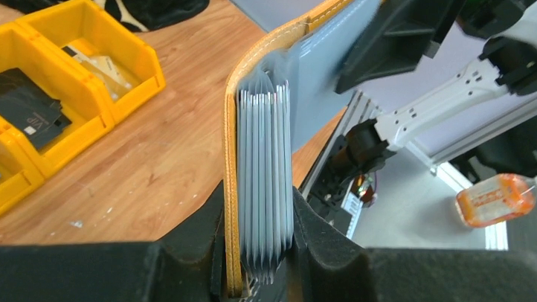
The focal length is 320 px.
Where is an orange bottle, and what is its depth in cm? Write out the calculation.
Location: (498, 198)
Edge pixels: (497, 174), (510, 219)
Size in pixels = √((510 - 497)² + (219 - 174)²) = 47 px
Actual size ≈ 11.0 cm
Distance from the camera = focal length · actual size / size in pixels = 320 · 11.0 / 47 = 74.9 cm
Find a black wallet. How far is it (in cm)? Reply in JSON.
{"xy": [18, 105], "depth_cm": 43.1}
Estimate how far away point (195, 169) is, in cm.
53.5
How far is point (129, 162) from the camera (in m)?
0.49
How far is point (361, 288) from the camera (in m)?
0.04
